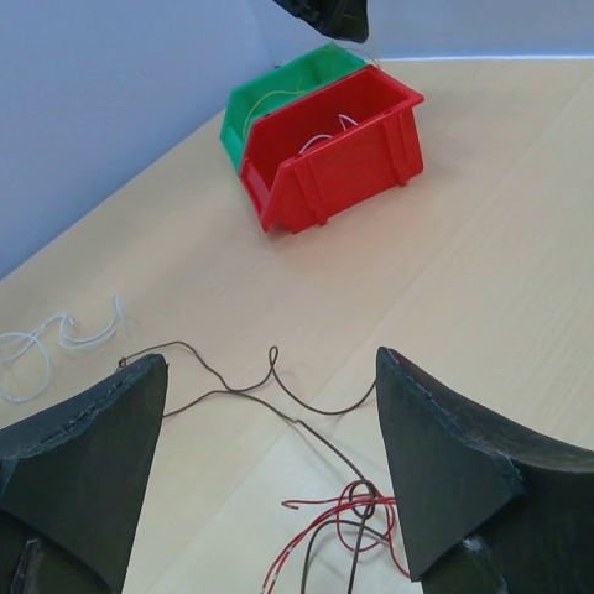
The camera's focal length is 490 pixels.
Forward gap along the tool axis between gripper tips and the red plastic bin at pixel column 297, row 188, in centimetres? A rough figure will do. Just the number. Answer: 28
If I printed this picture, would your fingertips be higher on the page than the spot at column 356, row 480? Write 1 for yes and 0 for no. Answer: 1
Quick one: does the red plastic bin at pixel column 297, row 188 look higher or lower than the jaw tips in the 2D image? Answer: higher
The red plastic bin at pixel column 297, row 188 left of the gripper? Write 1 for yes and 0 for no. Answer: 0
